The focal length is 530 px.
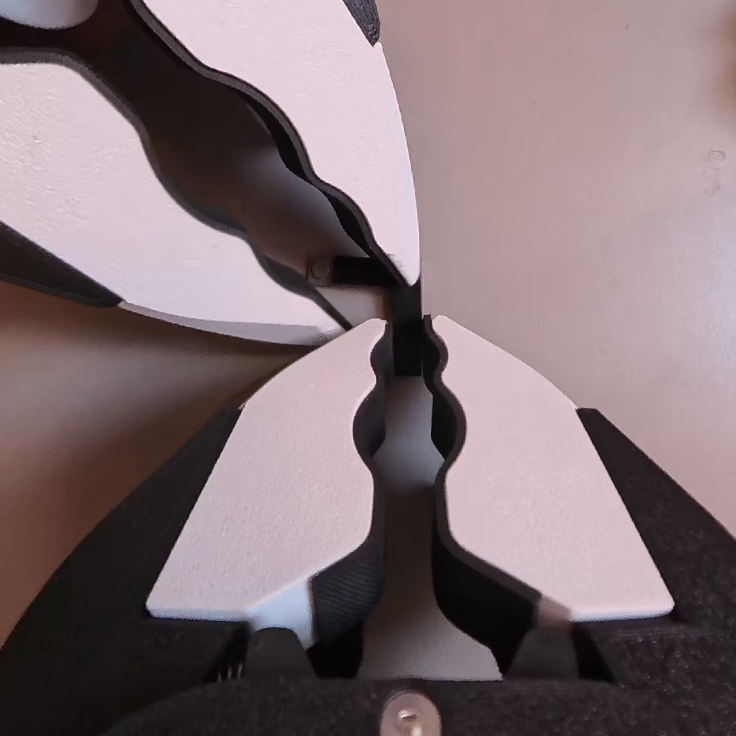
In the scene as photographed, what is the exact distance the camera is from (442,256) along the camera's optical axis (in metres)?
0.147

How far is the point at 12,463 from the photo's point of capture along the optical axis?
17.2 cm

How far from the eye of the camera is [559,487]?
7.8 centimetres

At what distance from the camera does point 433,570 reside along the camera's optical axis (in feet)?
0.259

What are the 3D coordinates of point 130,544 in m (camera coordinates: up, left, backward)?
(-0.024, 0.031, -0.075)

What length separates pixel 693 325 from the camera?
0.136 meters

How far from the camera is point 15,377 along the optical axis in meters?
0.170

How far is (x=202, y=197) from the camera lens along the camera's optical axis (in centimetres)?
15.7

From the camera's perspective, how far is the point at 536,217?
14.2cm

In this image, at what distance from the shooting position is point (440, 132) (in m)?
0.145
